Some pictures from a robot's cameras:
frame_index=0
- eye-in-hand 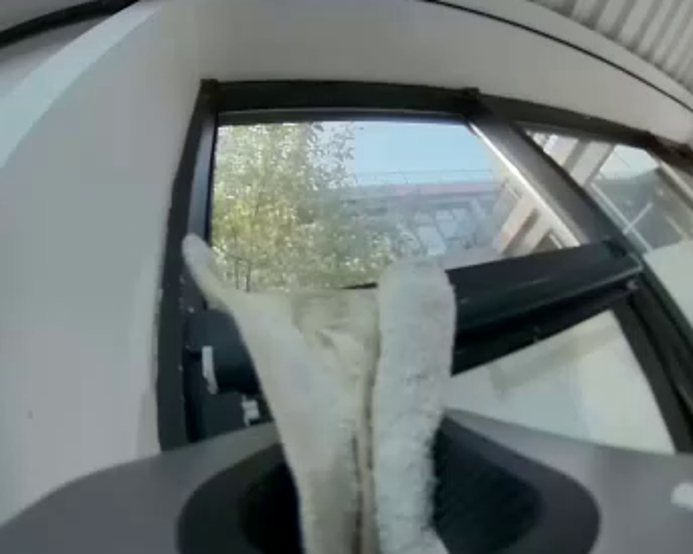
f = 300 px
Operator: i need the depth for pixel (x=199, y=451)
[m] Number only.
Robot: 0.072
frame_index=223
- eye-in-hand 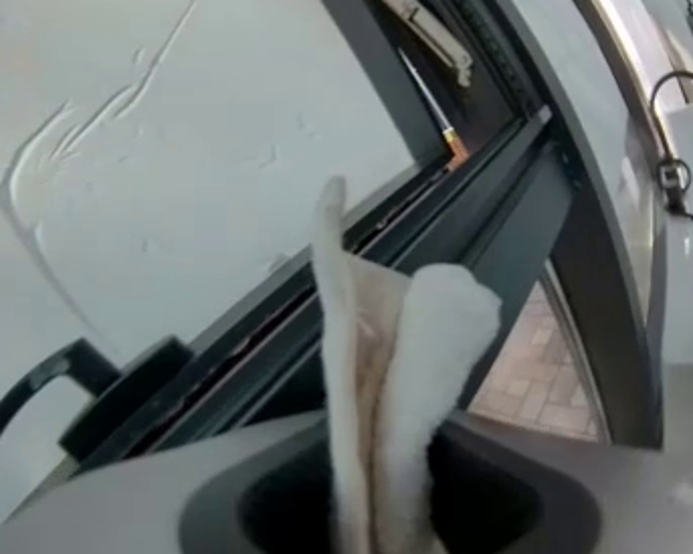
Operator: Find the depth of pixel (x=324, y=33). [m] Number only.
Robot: 0.273
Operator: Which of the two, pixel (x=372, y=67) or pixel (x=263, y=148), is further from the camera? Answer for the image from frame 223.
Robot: pixel (x=372, y=67)
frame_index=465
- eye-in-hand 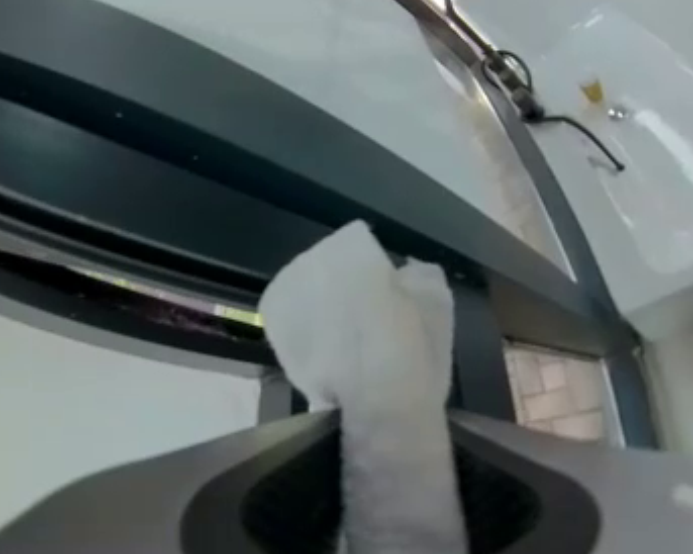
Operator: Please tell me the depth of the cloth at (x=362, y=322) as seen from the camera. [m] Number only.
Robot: 0.100
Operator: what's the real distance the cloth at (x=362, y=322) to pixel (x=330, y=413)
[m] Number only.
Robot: 0.032
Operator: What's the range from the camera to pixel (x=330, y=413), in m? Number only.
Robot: 0.097
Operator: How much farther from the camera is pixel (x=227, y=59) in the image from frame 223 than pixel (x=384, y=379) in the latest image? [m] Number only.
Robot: 0.118
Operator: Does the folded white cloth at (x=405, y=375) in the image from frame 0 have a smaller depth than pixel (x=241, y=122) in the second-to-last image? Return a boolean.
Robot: True
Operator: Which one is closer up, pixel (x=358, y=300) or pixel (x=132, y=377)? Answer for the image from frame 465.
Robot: pixel (x=358, y=300)
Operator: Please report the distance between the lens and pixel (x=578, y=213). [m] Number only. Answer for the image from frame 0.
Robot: 0.639
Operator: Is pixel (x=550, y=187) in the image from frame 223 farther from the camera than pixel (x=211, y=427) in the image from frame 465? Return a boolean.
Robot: True
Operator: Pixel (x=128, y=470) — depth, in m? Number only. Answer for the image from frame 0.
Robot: 0.058
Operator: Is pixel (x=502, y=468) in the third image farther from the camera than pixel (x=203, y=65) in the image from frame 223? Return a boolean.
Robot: False
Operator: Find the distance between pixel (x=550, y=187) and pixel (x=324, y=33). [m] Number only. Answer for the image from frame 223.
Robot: 0.277
